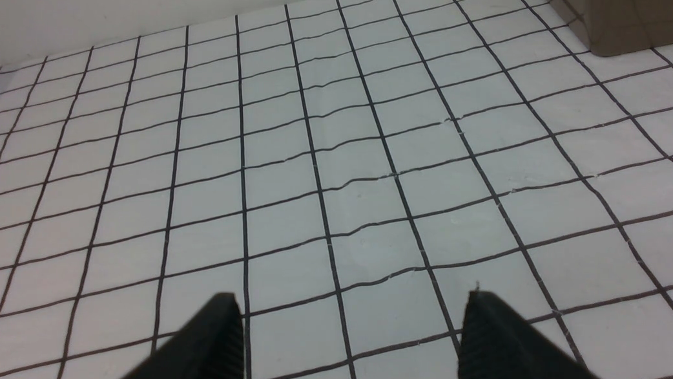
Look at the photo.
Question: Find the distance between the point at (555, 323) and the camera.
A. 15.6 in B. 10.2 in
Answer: B. 10.2 in

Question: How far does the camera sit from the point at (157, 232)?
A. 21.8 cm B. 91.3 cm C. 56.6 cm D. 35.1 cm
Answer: D. 35.1 cm

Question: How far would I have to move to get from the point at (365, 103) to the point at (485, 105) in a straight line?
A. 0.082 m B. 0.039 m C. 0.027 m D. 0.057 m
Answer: A. 0.082 m

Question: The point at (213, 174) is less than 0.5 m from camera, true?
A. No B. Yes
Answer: B. Yes

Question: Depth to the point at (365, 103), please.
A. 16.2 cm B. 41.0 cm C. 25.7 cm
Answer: B. 41.0 cm

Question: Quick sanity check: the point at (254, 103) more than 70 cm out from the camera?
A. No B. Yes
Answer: A. No

